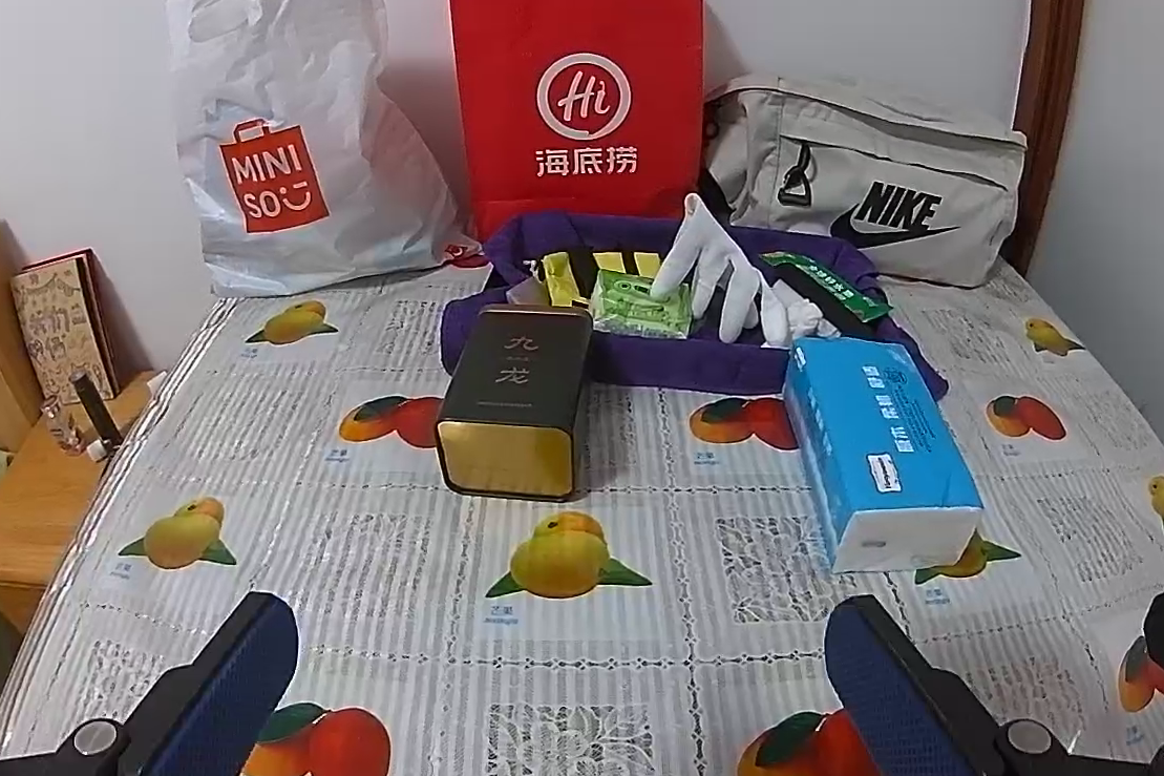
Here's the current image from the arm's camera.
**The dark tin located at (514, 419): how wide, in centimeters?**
approximately 7.8 centimeters

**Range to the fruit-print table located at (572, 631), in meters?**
approximately 0.319 meters

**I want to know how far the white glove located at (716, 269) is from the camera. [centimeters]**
approximately 47.6 centimeters

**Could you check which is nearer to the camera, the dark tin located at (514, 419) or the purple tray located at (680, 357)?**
the dark tin

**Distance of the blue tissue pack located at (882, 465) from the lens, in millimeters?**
approximately 323 millimeters

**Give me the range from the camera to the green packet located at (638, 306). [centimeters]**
approximately 48.4 centimeters

